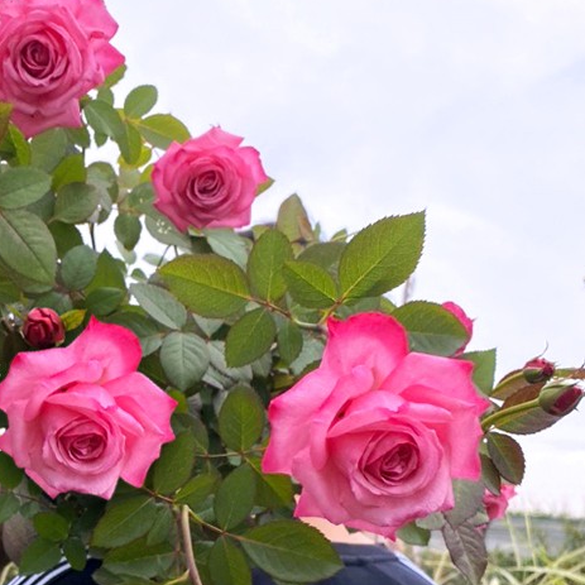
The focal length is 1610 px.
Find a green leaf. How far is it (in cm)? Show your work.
Position in the image: (291, 551)
Opposite edges: (244, 538), (340, 565)
Apparent span = √((340 − 244)² + (565 − 538)²) = 100 px
Real span ≈ 6.5 cm
Depth = focal length × real span ÷ apparent span = 1610 × 6.5 ÷ 100 = 104.7 cm
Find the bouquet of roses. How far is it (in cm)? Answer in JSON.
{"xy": [129, 322], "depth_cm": 113.4}
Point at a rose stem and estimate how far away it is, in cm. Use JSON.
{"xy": [190, 550], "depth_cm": 104.7}
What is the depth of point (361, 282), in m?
1.038
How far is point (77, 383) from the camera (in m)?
1.015
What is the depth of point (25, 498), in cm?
116.4
